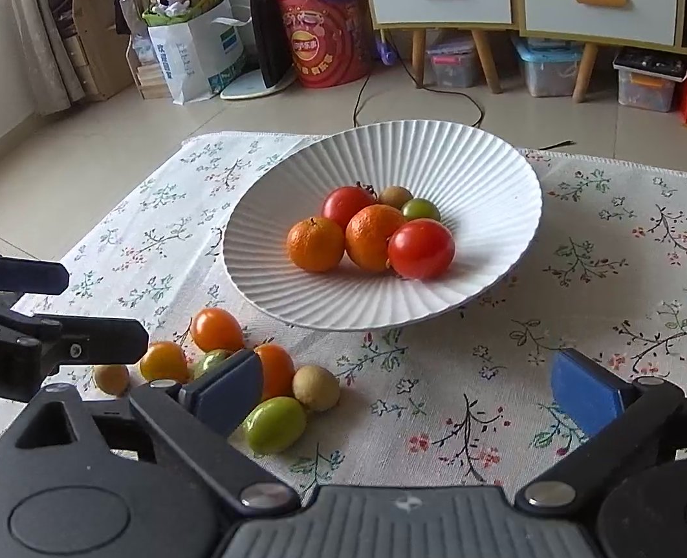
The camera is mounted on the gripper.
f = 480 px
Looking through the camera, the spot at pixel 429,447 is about 22 centimetres away.
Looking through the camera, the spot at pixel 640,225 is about 29 centimetres away.
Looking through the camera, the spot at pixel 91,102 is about 200 centimetres away.
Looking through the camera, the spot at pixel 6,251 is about 120 centimetres away.
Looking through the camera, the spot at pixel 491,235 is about 28 centimetres away.
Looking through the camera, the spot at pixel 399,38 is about 118 centimetres away.
